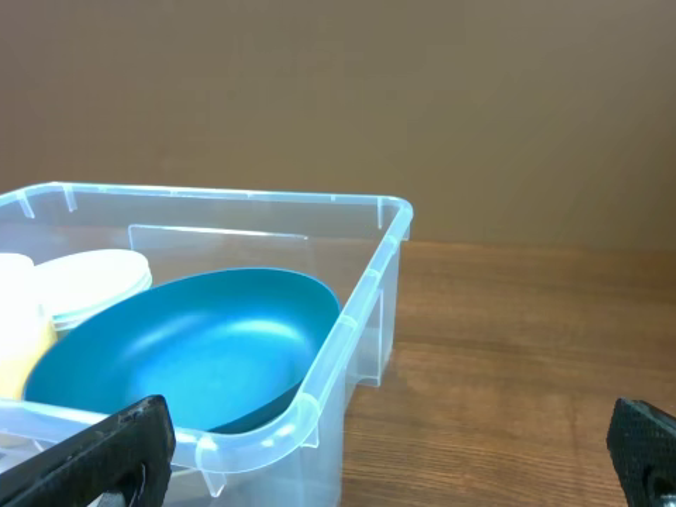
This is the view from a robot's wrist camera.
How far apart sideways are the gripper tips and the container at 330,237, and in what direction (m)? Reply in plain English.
Relative to the jaws, the side-to-side position of the container at 330,237 is 0.067 m to the left.
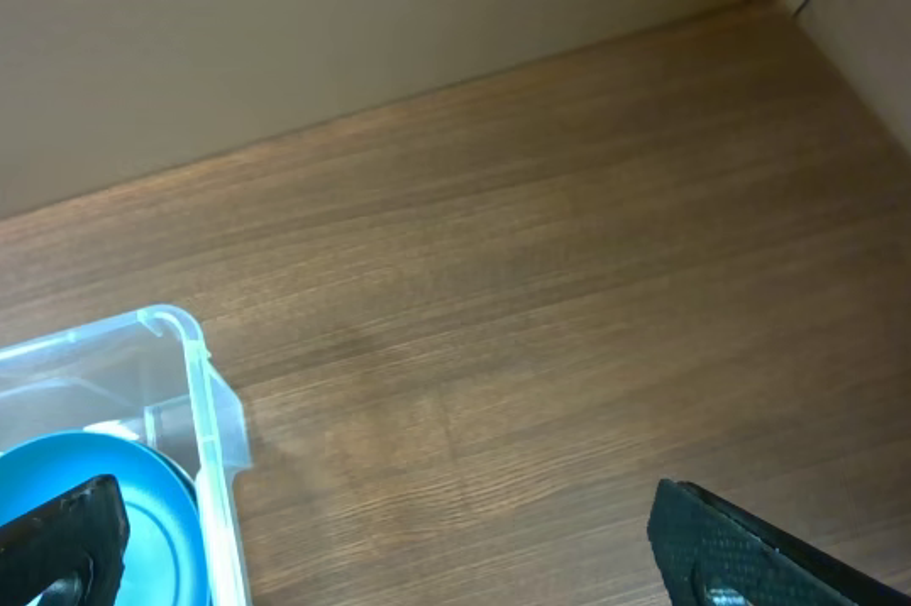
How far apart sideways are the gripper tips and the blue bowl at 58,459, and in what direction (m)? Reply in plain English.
Relative to the jaws, the side-to-side position of the blue bowl at 58,459 is 0.234 m to the left.
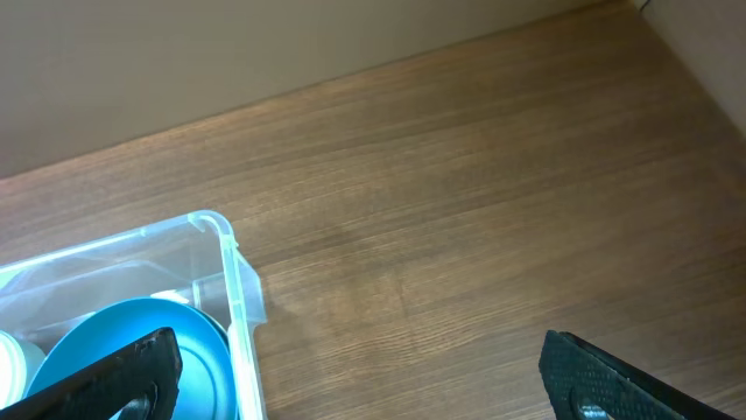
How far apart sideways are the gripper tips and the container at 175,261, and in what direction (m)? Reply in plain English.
Relative to the jaws, the side-to-side position of the container at 175,261 is 0.194 m to the left.
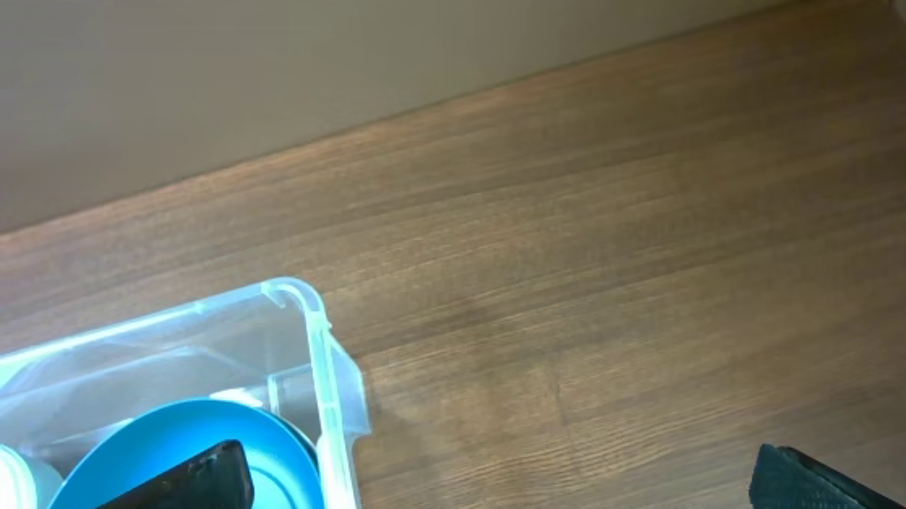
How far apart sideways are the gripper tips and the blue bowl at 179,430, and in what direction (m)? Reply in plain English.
Relative to the jaws, the side-to-side position of the blue bowl at 179,430 is 0.240 m to the left.
